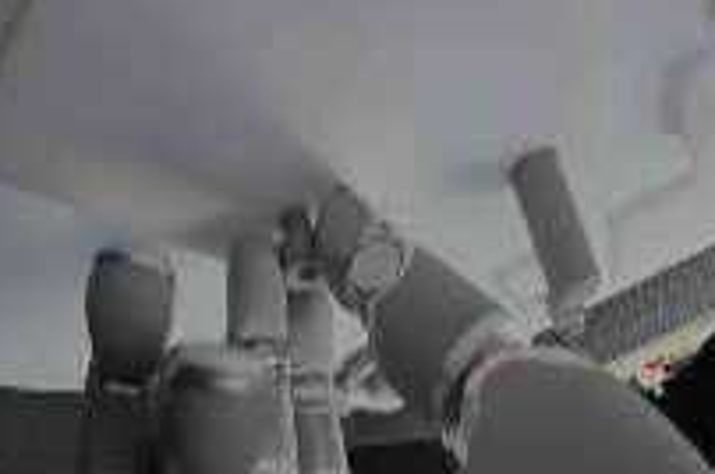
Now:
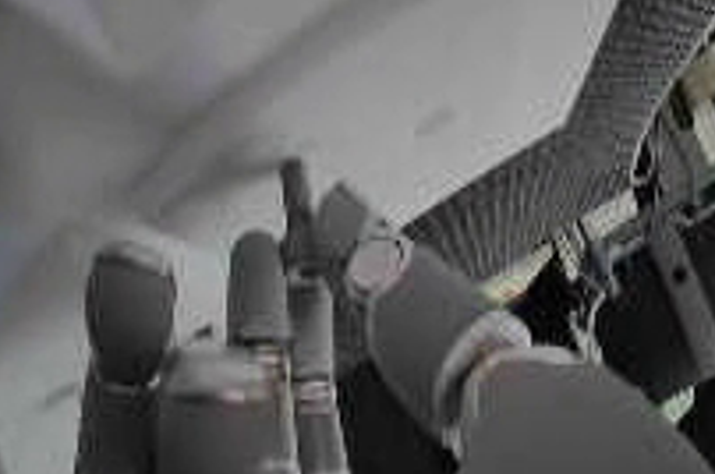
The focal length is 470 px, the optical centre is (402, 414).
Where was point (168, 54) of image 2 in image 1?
[673, 162]
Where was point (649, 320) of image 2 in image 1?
out of view
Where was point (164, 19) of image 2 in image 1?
[682, 151]
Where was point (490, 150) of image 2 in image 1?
out of view
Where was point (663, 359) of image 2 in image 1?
out of view
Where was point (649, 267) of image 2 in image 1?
out of view
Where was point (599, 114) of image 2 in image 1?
out of view
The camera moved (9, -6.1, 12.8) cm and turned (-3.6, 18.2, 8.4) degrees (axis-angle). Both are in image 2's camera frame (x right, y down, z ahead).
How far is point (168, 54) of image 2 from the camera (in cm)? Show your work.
In image 1: (673, 162)
Lens distortion: too large to triangulate
Depth ≈ 7.3 cm
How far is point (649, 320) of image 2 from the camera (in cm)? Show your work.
In image 1: out of view, so can't triangulate
Depth ≈ 111.4 cm
